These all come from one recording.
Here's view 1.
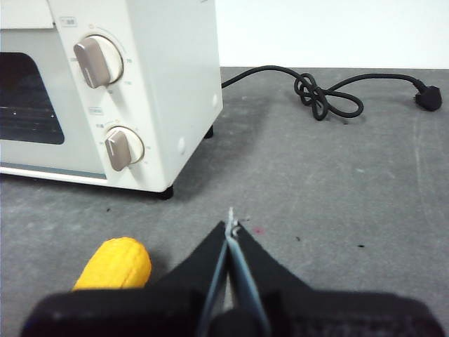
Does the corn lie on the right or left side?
left

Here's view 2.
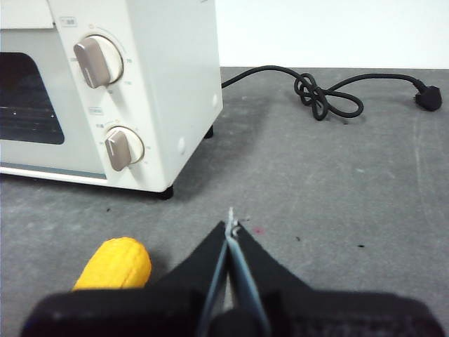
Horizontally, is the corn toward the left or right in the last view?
left

